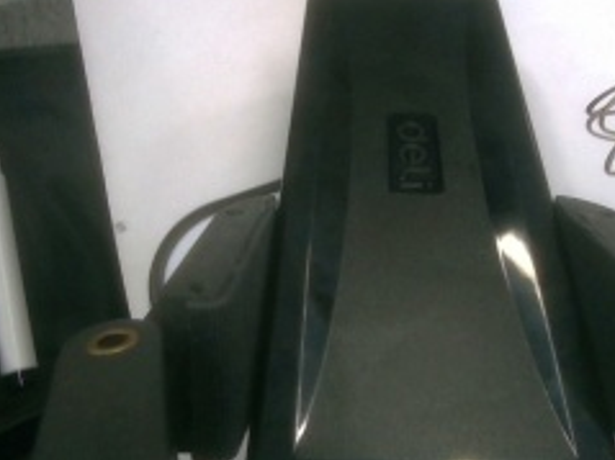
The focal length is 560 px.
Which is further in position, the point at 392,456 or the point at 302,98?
the point at 302,98

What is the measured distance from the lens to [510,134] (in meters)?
0.09

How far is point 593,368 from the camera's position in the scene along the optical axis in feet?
0.24

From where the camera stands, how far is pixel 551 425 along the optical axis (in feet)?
0.23

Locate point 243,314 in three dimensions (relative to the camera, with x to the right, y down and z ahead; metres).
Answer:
(-0.008, 0.010, 0.071)

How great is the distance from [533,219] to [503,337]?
0.067ft

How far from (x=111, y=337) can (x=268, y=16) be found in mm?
148

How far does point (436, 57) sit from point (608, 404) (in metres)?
0.07

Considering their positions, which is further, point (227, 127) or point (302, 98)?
point (227, 127)

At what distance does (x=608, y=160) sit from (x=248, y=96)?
0.10 metres

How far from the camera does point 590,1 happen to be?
175 mm

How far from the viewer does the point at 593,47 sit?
0.17m

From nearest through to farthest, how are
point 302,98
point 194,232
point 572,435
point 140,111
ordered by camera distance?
point 572,435
point 302,98
point 194,232
point 140,111

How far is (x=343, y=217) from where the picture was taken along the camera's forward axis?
3.41 inches

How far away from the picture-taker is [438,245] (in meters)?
0.08

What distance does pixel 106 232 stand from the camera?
15.7 centimetres

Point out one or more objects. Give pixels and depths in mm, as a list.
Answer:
- eraser (425, 237): 83 mm

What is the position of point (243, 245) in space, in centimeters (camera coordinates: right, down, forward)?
(-0.8, 0.2, 7.7)
